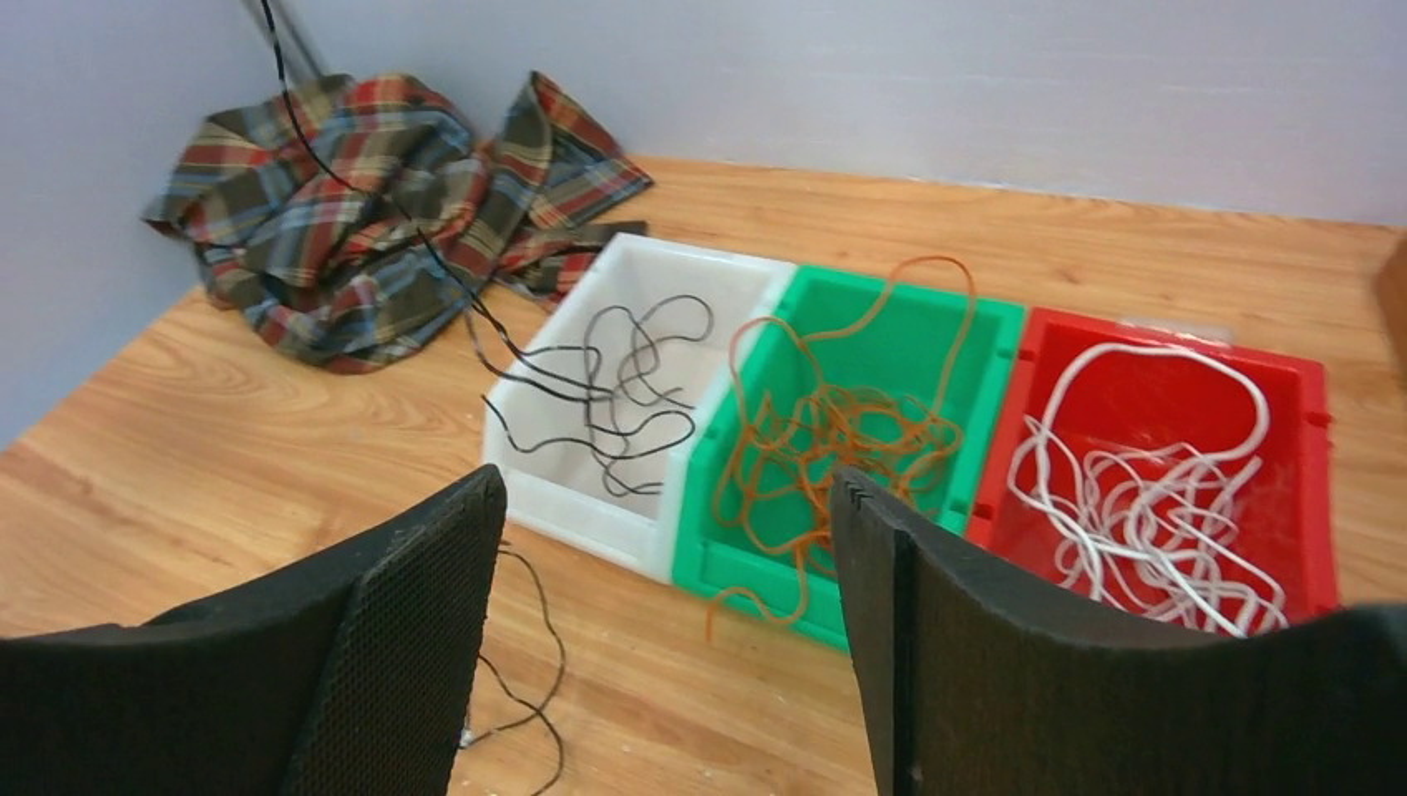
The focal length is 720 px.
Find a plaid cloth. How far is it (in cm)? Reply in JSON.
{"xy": [314, 261], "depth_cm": 55.6}
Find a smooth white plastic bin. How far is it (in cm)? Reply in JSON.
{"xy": [647, 269], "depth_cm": 44.6}
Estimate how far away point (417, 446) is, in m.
0.470
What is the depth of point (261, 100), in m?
0.706
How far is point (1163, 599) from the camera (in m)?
0.318
